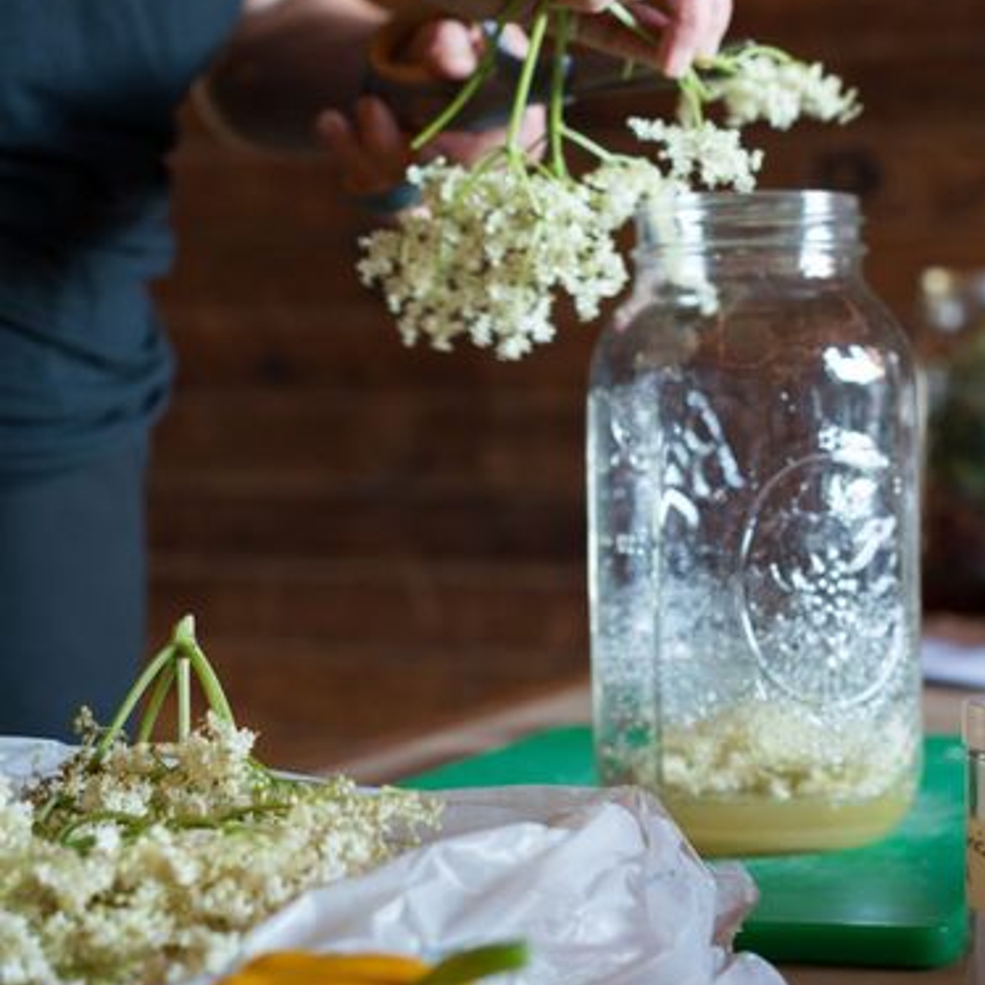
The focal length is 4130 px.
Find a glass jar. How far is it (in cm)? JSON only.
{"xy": [754, 528], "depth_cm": 161.3}
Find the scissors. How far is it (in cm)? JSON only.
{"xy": [496, 85], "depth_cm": 170.3}
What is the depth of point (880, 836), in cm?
162.0
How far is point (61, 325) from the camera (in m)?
1.943
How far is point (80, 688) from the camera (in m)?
1.958
